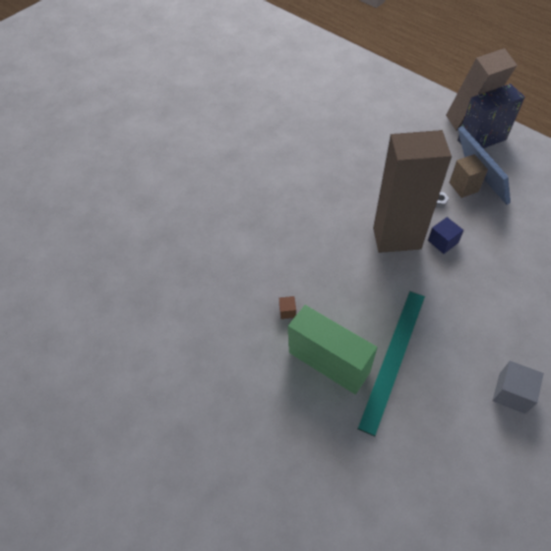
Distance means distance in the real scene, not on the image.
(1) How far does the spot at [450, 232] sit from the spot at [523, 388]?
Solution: 284 millimetres.
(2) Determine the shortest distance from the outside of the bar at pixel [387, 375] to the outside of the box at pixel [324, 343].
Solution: 11 millimetres.
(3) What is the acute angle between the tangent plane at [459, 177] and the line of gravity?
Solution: 0 degrees.
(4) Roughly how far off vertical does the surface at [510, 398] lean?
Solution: 0 degrees.
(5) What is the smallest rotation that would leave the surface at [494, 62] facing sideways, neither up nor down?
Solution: 77 degrees.
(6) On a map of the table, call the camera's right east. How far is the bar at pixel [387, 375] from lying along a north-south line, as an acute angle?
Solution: 28 degrees.
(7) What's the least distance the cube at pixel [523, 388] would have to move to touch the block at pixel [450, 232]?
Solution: 225 millimetres.
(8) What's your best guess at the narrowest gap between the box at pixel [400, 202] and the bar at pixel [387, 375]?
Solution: 85 millimetres.
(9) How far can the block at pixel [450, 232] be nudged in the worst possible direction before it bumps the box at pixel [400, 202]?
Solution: 14 millimetres.
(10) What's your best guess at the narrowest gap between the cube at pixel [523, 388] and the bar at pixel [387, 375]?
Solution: 138 millimetres.
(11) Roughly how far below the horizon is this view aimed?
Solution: 57 degrees.
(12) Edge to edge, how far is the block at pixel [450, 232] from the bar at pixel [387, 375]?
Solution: 98 millimetres.
